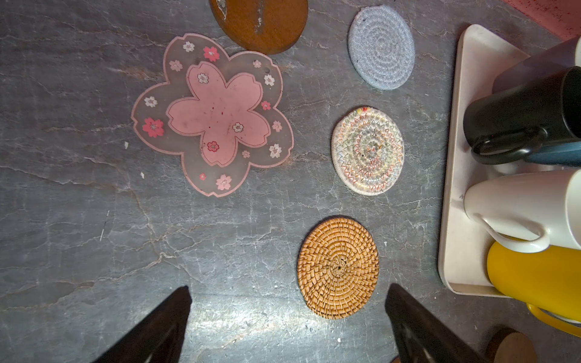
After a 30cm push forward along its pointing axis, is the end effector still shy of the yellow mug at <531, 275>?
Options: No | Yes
No
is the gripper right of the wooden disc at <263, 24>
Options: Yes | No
Yes
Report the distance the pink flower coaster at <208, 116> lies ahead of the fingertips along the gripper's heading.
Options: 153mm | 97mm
153mm
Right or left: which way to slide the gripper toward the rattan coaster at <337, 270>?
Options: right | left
right
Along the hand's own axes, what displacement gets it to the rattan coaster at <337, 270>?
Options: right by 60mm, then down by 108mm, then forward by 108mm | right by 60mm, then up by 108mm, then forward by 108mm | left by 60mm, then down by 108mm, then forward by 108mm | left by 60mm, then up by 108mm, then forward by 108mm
right by 60mm, then down by 108mm, then forward by 108mm
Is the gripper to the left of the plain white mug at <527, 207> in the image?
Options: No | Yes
Yes
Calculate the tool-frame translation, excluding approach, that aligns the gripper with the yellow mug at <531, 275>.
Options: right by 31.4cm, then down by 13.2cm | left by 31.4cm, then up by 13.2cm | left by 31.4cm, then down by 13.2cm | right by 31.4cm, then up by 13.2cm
right by 31.4cm, then down by 13.2cm
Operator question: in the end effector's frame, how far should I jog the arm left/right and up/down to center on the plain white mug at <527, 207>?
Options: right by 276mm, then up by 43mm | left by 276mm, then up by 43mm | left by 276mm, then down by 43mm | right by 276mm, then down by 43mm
right by 276mm, then down by 43mm
